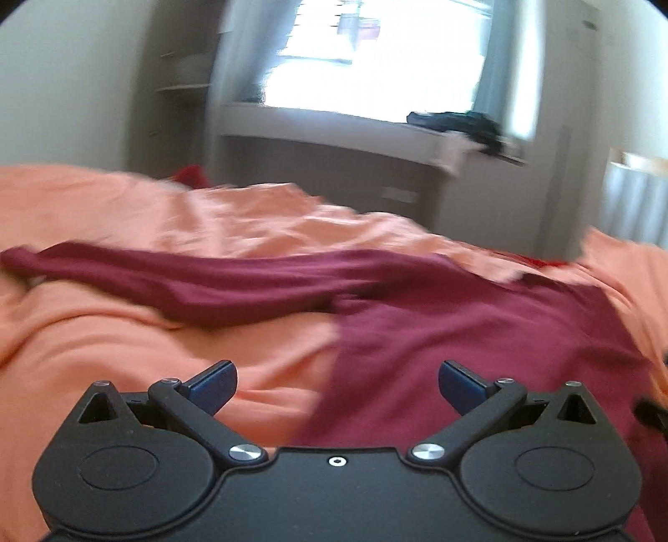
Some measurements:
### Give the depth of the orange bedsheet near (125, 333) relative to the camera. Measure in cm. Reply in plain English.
From where the picture was taken, the orange bedsheet near (125, 333) is about 18.6cm away.

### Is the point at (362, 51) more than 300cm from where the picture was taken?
No.

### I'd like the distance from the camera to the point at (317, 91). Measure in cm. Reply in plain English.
The z-distance from the camera to the point at (317, 91) is 208.5cm.

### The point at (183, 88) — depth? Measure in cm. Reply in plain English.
The distance between the lens and the point at (183, 88) is 154.7cm.

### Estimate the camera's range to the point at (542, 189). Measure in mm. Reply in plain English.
The camera is separated from the point at (542, 189) by 1619mm.

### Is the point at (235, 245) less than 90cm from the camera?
Yes.

